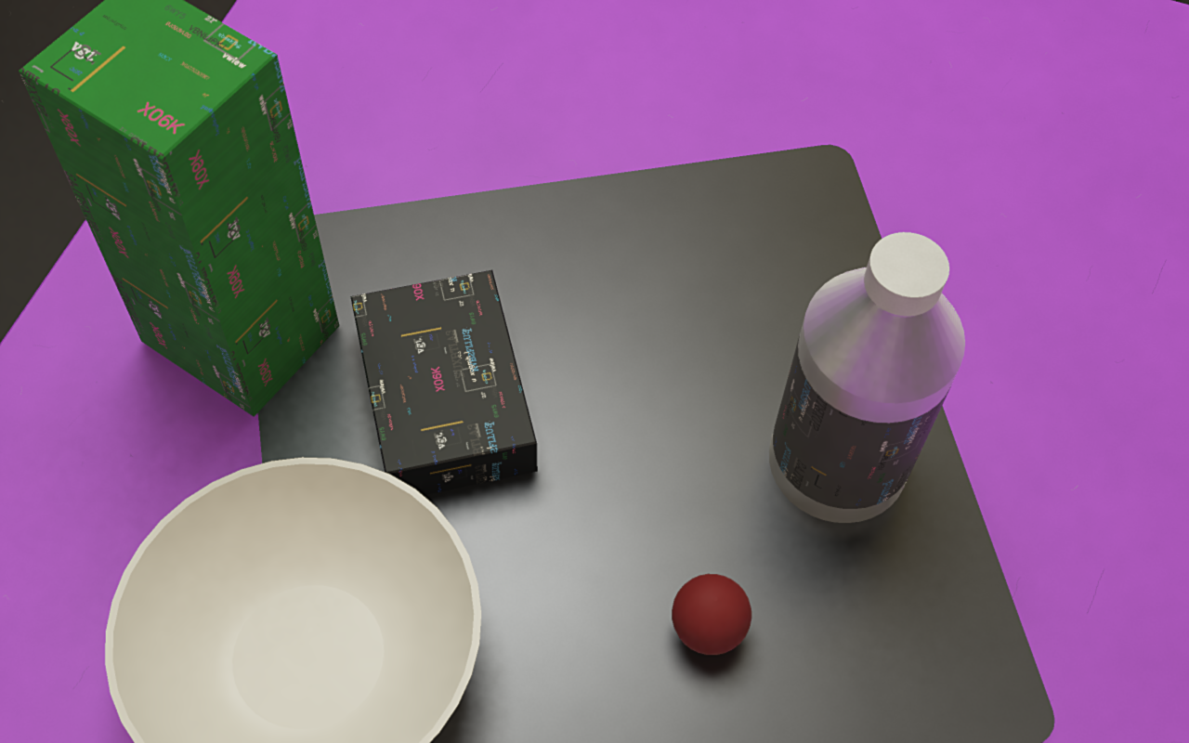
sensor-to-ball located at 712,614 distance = 61 cm
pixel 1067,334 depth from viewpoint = 73 cm
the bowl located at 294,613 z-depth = 64 cm
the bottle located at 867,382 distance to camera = 58 cm
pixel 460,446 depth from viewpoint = 66 cm
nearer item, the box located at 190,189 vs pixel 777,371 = the box located at 190,189
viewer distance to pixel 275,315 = 66 cm
